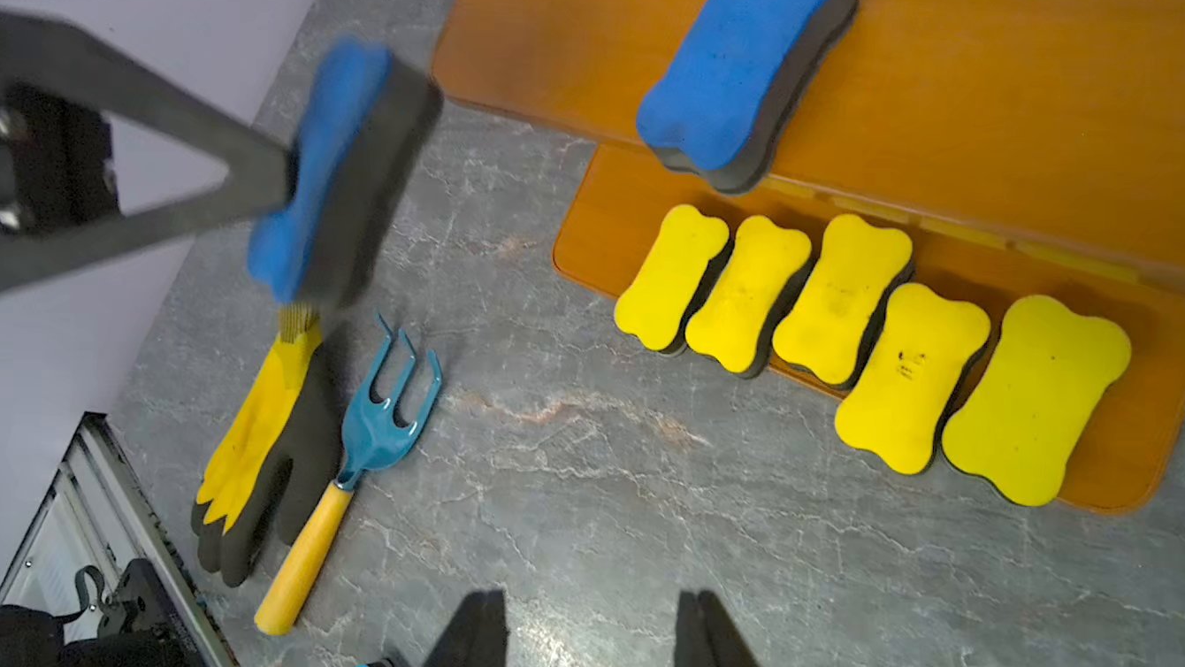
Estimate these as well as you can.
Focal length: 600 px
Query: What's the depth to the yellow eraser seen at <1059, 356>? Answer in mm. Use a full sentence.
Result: The distance from the camera to the yellow eraser seen at <1059, 356> is 224 mm.
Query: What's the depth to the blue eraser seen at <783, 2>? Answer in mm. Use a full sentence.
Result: The distance from the camera to the blue eraser seen at <783, 2> is 166 mm.
